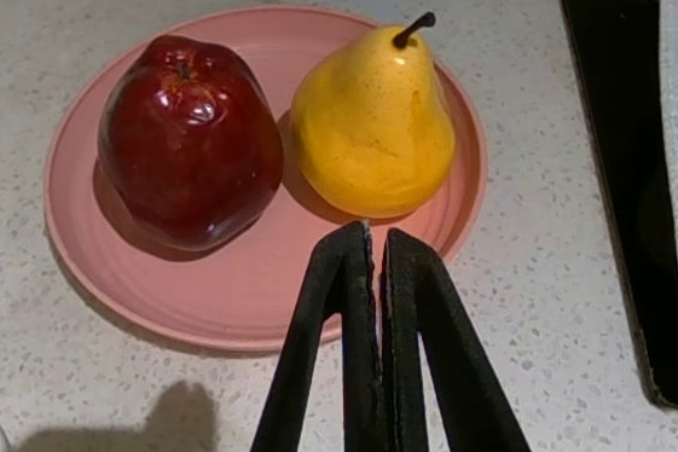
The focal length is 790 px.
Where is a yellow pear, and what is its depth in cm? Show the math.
Position in the image: (371, 128)
Edge pixels: (294, 137), (449, 109)
Apparent size = √((449 − 294)² + (137 − 109)²) = 158 px
True size ≈ 6.3 cm
Depth = focal length × true size / apparent size = 790 × 6.3 / 158 = 31.5 cm
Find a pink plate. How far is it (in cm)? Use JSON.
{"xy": [192, 291], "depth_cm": 33.1}
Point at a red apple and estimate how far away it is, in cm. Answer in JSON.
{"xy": [190, 142], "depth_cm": 28.3}
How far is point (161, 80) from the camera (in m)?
0.280
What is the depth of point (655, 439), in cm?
29.7
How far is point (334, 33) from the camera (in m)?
0.399
